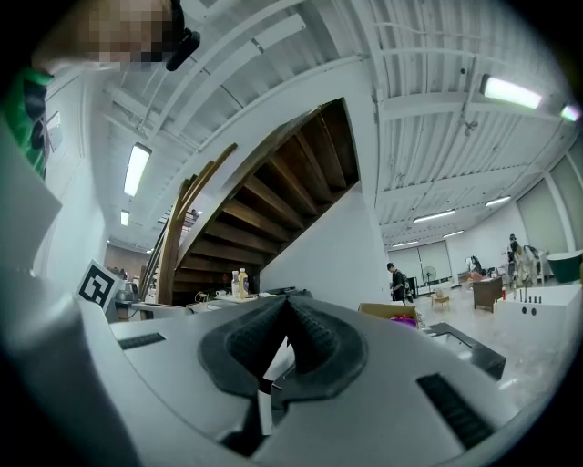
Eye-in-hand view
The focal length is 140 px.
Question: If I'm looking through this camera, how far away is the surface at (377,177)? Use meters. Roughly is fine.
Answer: Somewhere near 1.60m.

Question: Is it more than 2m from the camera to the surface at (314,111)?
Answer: No

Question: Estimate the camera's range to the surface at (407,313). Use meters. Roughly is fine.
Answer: It's about 0.94m away.

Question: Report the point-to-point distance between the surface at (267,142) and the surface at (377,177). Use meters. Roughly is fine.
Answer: Just about 1.47m.

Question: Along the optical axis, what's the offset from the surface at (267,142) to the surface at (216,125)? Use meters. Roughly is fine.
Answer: Just about 0.15m.

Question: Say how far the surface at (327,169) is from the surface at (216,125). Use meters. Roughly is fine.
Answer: 1.32m

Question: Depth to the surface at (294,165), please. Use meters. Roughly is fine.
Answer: Roughly 1.26m from the viewpoint.

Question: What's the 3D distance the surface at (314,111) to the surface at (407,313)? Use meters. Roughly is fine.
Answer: Around 1.89m, point to point.

